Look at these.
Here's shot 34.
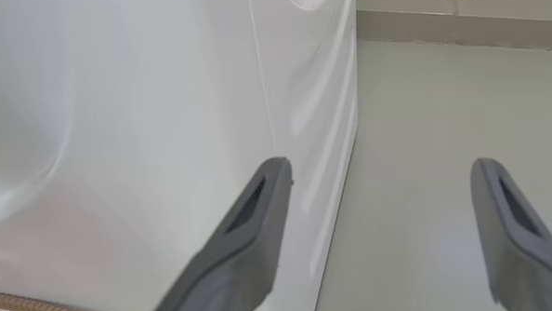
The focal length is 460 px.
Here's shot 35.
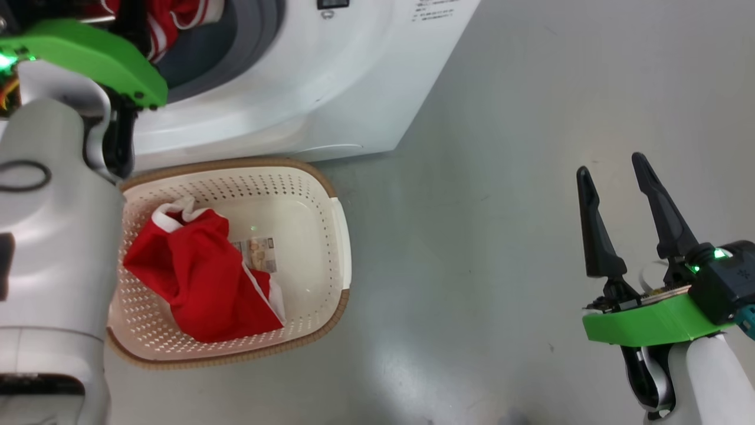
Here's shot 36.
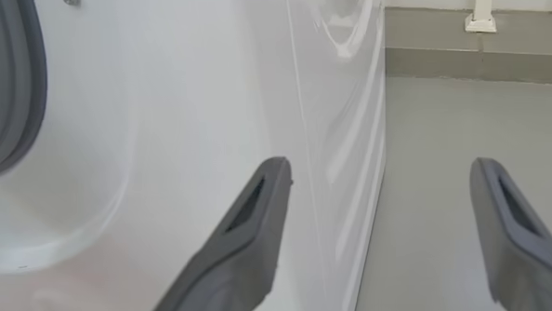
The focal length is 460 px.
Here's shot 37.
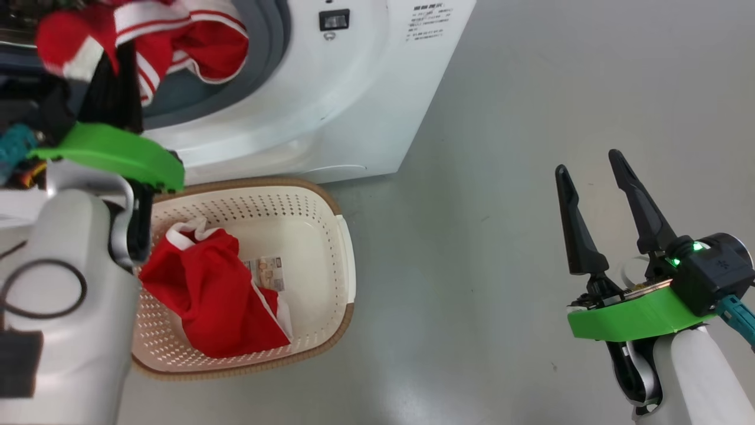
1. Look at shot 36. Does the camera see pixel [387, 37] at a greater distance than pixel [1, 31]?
Yes.
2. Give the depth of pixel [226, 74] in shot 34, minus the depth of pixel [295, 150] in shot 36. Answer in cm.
-5 centimetres.
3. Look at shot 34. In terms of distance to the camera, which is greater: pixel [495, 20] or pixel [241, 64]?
Pixel [495, 20].
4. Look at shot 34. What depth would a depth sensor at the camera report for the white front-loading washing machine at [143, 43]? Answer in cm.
23 centimetres.
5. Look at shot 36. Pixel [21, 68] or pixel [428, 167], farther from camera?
Pixel [428, 167].
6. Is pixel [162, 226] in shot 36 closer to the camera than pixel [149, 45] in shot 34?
No.
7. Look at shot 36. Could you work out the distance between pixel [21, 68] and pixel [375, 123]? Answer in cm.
45 centimetres.
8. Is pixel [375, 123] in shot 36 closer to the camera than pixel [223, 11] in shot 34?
No.
